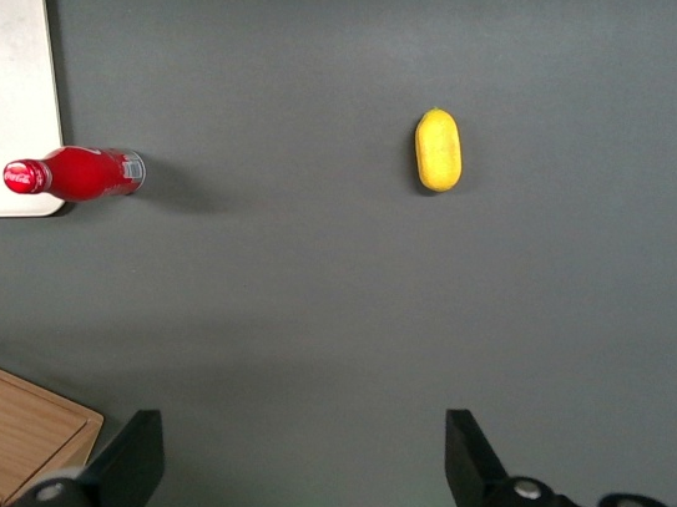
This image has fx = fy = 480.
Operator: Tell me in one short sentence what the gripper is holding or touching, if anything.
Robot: The gripper isn't holding anything.
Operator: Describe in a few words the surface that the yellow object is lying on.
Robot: a plain grey surface
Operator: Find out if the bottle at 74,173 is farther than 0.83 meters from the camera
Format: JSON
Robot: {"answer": false}
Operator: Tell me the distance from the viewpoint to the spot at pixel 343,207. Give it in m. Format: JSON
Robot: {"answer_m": 0.557}
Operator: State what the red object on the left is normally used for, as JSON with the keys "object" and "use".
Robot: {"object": "bottle", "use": "holding a drink"}
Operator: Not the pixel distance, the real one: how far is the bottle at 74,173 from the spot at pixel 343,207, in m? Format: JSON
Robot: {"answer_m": 0.280}
